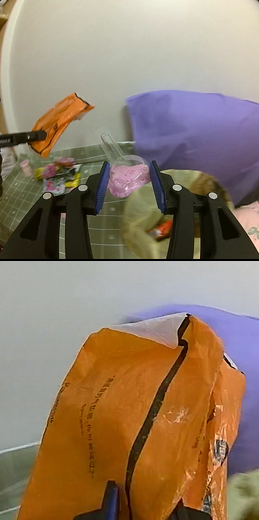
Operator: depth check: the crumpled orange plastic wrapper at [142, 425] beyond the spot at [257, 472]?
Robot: no
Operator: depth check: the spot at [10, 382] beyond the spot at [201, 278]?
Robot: no
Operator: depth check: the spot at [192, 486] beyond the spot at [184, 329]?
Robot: no
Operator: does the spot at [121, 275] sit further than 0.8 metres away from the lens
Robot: no
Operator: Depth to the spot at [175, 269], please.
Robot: 0.388 metres.
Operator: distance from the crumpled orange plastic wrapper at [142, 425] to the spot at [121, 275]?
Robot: Around 0.288 metres, point to point.
